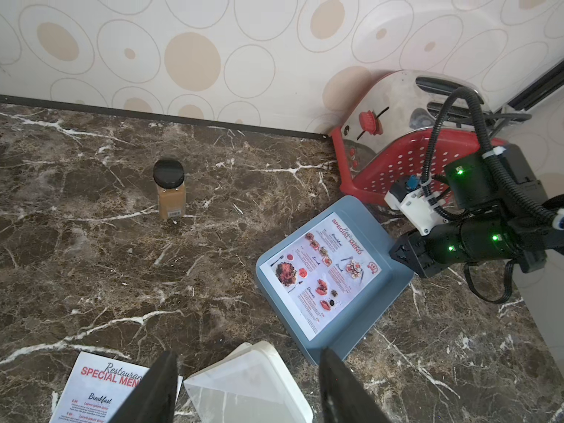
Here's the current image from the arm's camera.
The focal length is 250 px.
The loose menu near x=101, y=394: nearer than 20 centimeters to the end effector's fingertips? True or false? false
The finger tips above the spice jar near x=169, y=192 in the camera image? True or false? false
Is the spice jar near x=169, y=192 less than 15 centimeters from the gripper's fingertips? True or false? false
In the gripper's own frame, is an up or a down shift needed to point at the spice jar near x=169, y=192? down
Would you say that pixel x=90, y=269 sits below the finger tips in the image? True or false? false
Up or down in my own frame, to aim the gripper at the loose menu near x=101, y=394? down
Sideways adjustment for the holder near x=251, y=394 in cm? right: 0.5 centimeters
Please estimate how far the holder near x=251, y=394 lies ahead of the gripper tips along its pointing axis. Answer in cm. 6.5 centimeters
